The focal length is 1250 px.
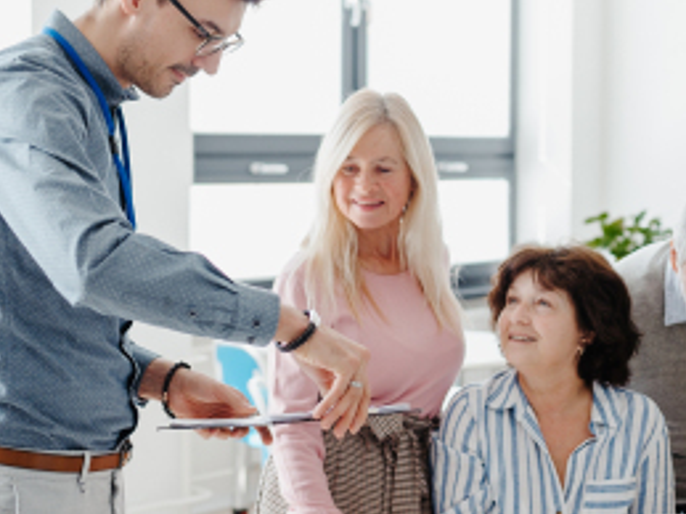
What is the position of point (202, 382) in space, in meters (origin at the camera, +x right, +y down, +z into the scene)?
(-0.21, 0.19, 1.92)

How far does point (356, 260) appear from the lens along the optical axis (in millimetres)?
2220

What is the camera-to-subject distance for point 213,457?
17.1 feet

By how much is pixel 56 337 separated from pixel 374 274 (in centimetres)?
77

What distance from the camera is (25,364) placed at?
158 cm

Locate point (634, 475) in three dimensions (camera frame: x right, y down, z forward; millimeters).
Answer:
(463, 347, 1961)

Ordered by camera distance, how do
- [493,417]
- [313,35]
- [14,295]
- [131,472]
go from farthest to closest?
[313,35]
[131,472]
[493,417]
[14,295]

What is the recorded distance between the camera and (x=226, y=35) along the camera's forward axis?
1.69 metres

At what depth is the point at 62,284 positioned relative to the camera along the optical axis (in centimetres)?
137

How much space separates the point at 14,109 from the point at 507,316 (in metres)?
0.94

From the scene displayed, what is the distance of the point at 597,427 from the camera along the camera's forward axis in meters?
2.00

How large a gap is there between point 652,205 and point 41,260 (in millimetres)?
5268

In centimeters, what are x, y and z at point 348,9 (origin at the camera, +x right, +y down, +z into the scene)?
(3, -115, 580)

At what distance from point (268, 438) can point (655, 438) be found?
0.64m

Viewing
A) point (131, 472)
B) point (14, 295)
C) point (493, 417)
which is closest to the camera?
point (14, 295)

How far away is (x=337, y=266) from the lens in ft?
7.19

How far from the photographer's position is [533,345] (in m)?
2.06

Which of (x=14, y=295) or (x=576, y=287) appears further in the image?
(x=576, y=287)

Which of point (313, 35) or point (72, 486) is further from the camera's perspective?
point (313, 35)

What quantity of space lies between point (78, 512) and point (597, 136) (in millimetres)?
5248

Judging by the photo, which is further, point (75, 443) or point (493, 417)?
point (493, 417)

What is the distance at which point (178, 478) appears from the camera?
193 inches

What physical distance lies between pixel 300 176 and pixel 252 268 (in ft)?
1.55
